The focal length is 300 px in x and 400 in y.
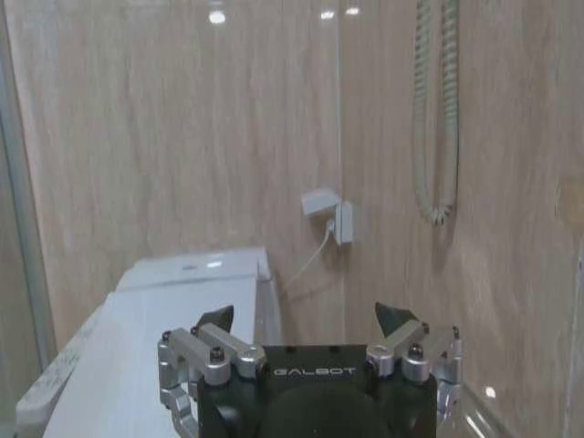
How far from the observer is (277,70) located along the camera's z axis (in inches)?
39.49

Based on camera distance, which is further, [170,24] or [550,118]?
[170,24]

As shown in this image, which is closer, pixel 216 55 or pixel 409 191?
pixel 409 191

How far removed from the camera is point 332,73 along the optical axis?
1012mm

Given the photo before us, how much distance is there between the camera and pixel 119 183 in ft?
3.308

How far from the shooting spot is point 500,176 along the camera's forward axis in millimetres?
311

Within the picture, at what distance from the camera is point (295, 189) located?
1.055 metres

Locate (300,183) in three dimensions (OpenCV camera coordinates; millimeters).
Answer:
(24, -103, 1054)

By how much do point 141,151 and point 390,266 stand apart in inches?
33.57

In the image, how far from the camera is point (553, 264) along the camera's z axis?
0.254 meters

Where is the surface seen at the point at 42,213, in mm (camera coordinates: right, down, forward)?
(-864, -21, 1007)

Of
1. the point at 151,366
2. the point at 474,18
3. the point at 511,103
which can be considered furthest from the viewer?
the point at 151,366

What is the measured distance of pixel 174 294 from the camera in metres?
0.723

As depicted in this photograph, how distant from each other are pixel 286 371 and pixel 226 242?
3.148 feet

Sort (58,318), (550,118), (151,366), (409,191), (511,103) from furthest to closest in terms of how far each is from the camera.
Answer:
(58,318) → (151,366) → (409,191) → (511,103) → (550,118)

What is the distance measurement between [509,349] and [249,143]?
2.861 ft

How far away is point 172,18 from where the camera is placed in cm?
95.8

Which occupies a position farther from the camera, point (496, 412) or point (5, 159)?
point (5, 159)

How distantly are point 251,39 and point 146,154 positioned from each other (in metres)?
0.460

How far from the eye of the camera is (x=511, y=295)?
0.985 ft

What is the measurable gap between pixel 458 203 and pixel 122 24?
106.2cm

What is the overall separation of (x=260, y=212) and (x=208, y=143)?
251 millimetres

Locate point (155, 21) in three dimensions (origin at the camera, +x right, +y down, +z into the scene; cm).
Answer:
(-45.0, -49.0, 95.6)
